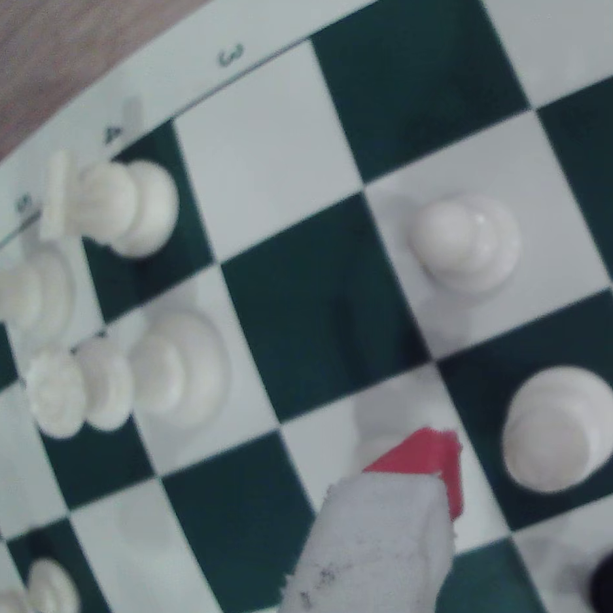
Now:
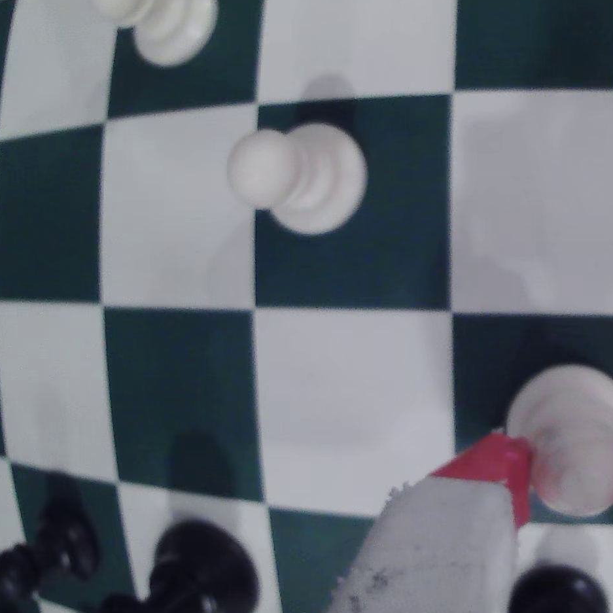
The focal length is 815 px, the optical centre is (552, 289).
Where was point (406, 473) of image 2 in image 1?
out of view
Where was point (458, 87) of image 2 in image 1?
out of view
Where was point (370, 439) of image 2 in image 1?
out of view
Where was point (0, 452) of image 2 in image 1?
out of view
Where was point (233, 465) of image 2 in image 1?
out of view
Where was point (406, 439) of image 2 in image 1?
out of view
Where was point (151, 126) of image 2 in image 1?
out of view
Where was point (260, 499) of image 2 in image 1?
out of view
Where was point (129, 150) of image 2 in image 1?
out of view
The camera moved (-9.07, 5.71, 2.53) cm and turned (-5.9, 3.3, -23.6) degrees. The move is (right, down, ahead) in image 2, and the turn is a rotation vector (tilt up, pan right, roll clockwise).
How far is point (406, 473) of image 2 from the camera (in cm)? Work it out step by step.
In image 1: out of view, so can't triangulate
Depth by eye ≈ 13.9 cm
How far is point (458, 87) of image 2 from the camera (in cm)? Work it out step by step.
In image 1: out of view, so can't triangulate
Depth by eye ≈ 13.5 cm
